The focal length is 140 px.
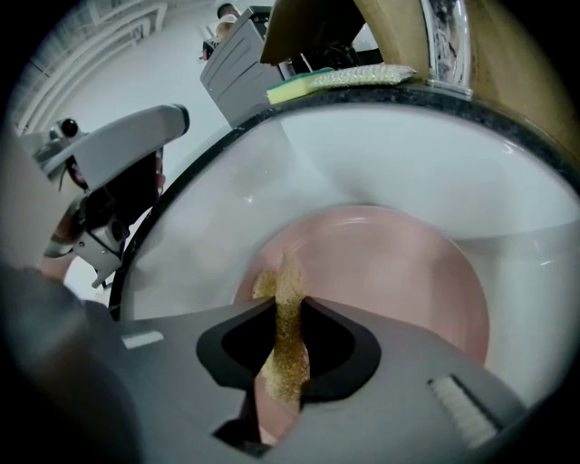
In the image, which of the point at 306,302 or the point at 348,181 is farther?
the point at 348,181

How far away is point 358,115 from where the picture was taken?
0.355 ft

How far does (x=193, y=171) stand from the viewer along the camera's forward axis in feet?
0.454

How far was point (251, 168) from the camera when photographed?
0.182 meters

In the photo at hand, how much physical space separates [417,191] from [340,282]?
13.6 cm

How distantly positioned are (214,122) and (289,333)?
1.087 meters

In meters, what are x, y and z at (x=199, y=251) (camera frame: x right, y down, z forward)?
(-0.126, 0.030, 0.165)

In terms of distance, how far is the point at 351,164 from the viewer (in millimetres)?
158

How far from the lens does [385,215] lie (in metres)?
0.154

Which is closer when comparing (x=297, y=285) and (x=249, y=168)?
(x=297, y=285)

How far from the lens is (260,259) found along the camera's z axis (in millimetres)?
159

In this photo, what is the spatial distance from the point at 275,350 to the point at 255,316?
5.3cm

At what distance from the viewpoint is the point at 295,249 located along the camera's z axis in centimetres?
16.6

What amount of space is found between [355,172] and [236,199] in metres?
0.164

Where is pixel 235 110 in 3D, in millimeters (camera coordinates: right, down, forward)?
(-263, -549, 484)

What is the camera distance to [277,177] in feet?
0.659

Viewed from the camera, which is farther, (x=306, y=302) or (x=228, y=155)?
(x=228, y=155)

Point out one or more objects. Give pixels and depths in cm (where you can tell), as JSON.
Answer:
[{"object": "golden sponge", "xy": [283, 291], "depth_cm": 9.8}, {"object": "sink", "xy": [409, 163], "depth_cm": 10.6}, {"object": "pink plate", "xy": [399, 271]}]
